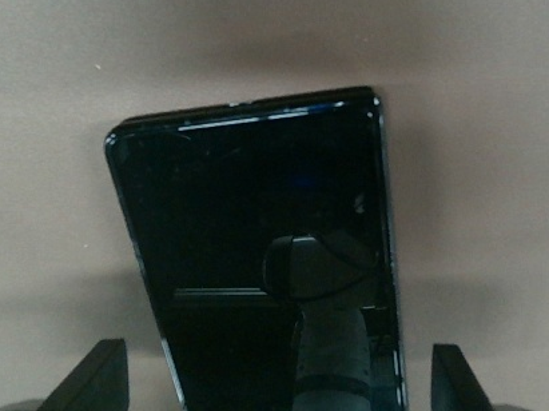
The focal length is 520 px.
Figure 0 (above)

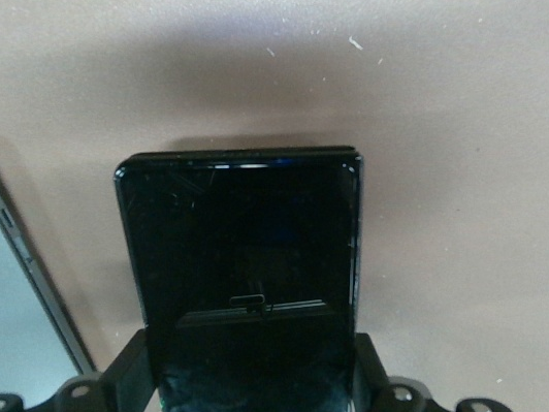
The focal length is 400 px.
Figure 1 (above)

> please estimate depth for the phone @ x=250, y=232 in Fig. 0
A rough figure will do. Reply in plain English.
Roughly 144mm.
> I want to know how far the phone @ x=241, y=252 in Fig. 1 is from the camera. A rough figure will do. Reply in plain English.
Roughly 123mm from the viewpoint.
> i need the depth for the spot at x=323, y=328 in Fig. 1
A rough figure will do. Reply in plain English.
I'd say 133mm.
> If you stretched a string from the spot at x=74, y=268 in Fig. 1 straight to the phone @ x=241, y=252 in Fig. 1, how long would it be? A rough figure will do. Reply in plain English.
My estimate is 92mm.
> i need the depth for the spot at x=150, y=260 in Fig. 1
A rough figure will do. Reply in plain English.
About 125mm from the camera.
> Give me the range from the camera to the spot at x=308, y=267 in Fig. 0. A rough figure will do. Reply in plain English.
Roughly 147mm.
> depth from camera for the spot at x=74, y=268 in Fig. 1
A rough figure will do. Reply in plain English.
About 174mm.
